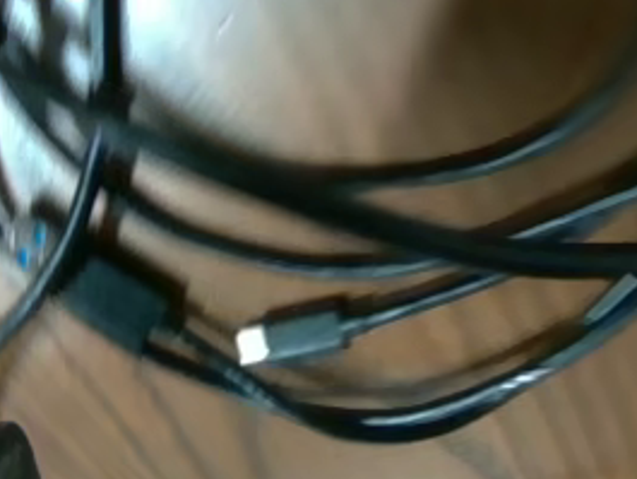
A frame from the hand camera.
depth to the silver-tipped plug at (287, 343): 20.3 centimetres
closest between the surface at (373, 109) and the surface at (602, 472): the surface at (373, 109)
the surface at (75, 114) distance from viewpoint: 17.7 centimetres
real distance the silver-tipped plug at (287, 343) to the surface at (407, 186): 5.4 centimetres
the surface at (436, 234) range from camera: 18.3 centimetres
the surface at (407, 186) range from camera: 17.7 centimetres
